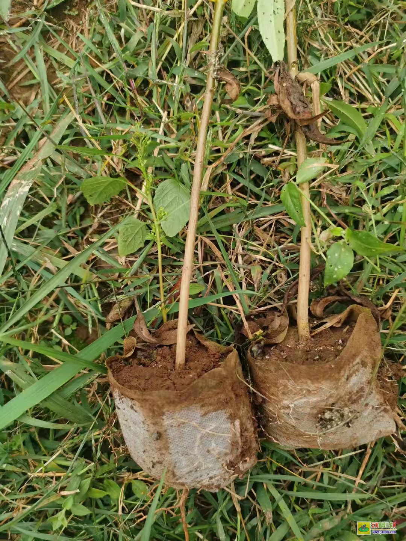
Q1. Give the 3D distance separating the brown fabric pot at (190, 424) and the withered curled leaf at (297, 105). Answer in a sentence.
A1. They're about 260 mm apart.

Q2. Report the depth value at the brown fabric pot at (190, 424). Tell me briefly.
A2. Close to 407 mm.

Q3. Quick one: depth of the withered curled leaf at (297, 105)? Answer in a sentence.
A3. The camera is 432 mm from the withered curled leaf at (297, 105).

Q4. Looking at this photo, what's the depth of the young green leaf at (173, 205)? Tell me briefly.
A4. 466 mm.

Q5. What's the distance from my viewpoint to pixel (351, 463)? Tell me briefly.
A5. Maybe 490 mm.

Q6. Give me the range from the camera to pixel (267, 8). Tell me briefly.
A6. 416 mm from the camera.

